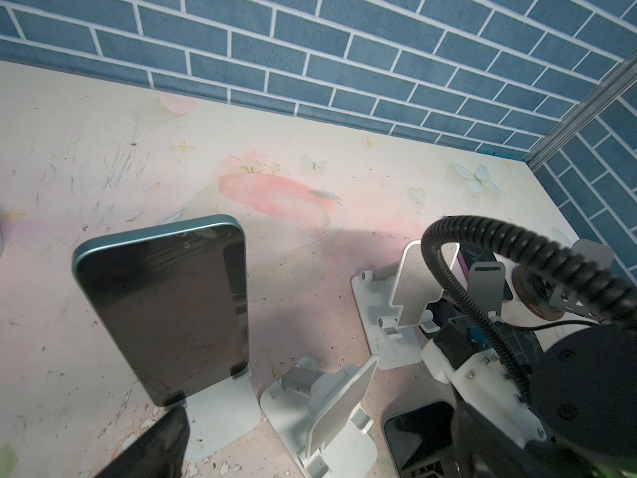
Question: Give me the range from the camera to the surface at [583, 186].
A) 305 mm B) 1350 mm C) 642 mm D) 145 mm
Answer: C

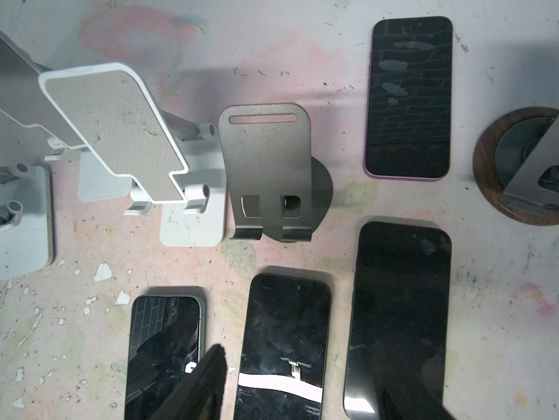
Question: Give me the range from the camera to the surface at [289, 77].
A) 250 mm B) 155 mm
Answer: A

